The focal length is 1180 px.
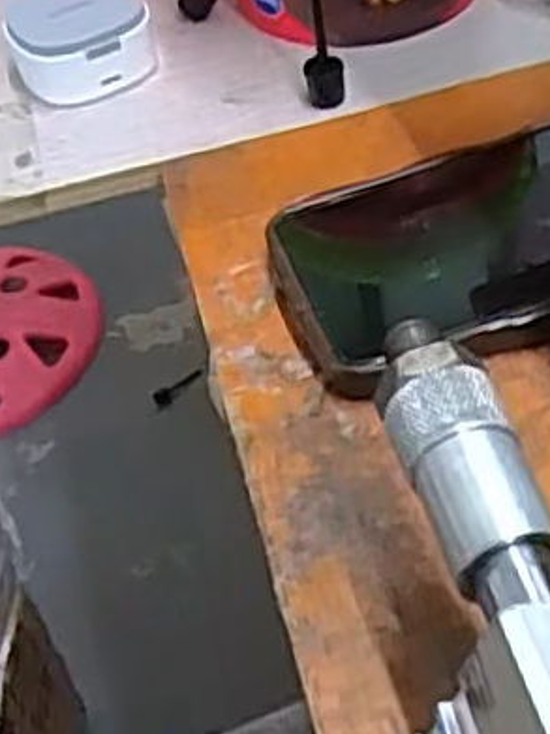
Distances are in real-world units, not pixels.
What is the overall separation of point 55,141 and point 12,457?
2.890 ft

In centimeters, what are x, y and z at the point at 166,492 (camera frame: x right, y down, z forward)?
(-11.2, 12.8, 126.3)

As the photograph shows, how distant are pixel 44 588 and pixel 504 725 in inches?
40.32

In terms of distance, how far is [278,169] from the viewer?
0.41 metres

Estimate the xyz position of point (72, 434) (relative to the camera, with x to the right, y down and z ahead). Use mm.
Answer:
(-218, 71, 1313)

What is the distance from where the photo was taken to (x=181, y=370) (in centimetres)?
134.8

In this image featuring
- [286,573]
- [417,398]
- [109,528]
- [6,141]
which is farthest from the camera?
[109,528]

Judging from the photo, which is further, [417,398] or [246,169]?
[246,169]

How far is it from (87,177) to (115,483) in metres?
0.88

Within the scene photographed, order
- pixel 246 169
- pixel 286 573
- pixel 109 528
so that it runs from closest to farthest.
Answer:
pixel 286 573
pixel 246 169
pixel 109 528

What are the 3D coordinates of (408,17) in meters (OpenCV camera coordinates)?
(0.053, -0.138, 0.456)

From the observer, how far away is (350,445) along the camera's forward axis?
12.77 inches

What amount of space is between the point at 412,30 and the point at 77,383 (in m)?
0.93

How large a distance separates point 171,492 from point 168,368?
0.16m

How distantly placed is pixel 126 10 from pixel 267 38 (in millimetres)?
57

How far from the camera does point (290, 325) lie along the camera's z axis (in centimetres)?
35.2

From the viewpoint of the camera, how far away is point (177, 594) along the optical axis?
1142mm

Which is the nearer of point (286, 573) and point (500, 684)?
point (500, 684)

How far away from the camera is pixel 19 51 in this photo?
17.73 inches

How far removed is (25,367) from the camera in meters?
1.34

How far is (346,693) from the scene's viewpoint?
28.0 cm

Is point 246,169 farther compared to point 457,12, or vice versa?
point 457,12

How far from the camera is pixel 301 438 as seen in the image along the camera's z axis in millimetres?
329
